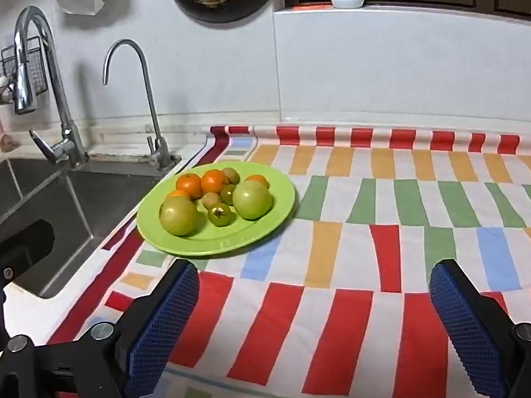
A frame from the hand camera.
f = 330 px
Query: gripper aperture needed for the large green tomato at [250, 197]? (Unit: cm) Format: JSON
Result: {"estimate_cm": 4.8}
Query: Estimate the distance that separates the green plate at [211, 239] and the large green tomato at [250, 197]. (Unit: cm) Format: JSON
Result: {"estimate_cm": 7.0}
Query: Which object lies further away from the lens, the green plate or the orange at [188, 183]? Format: JSON
Result: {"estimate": "orange"}
